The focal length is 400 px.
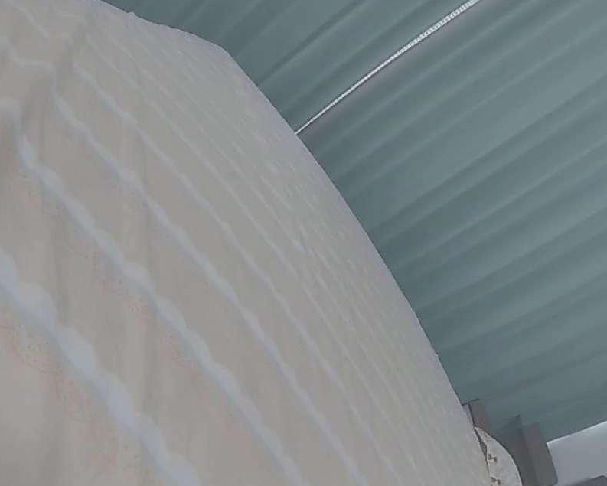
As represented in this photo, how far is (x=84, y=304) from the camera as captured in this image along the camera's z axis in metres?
0.18

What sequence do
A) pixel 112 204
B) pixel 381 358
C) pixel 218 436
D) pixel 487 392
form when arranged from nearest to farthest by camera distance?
pixel 218 436, pixel 112 204, pixel 381 358, pixel 487 392

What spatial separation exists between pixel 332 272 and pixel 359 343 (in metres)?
0.12

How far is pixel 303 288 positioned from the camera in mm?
476

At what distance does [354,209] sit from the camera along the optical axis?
153.9 centimetres

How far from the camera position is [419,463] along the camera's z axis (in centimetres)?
57.4

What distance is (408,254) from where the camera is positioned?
1.59m

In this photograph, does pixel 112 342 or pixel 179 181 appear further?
pixel 179 181

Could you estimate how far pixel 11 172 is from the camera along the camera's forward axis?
192mm

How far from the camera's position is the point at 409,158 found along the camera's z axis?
1.49 metres

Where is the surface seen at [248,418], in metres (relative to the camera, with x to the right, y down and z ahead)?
(-0.032, 0.115, 0.250)

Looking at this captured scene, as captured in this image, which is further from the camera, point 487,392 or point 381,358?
point 487,392

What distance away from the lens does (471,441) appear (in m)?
1.23

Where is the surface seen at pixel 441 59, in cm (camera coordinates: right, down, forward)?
(48.3, -61.2, 139.2)

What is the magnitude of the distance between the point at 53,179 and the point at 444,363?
5.901 feet

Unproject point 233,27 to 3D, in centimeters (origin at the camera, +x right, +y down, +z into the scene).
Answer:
(-18.5, -75.6, 138.3)

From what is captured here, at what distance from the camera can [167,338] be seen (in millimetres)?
223

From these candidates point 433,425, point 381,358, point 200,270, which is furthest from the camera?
point 433,425

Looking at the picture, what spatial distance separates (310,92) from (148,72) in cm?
100.4

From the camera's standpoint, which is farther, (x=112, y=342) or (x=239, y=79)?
(x=239, y=79)

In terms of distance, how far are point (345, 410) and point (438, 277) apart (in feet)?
4.27

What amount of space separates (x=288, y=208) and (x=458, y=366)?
1447 mm

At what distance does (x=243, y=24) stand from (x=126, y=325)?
4.696 ft
